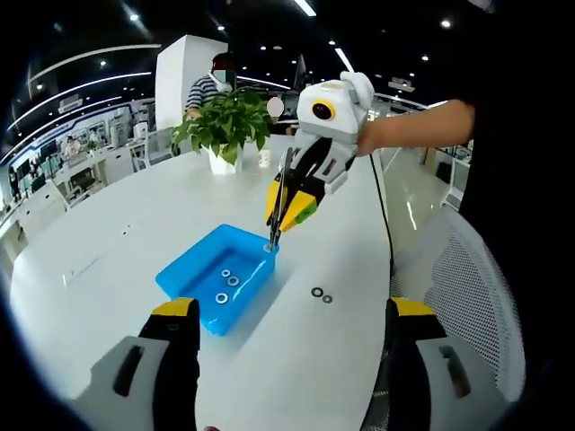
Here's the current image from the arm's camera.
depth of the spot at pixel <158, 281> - 21 centimetres
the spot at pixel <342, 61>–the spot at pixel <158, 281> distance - 542 centimetres
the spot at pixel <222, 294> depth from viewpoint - 26 centimetres
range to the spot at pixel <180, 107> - 242 centimetres
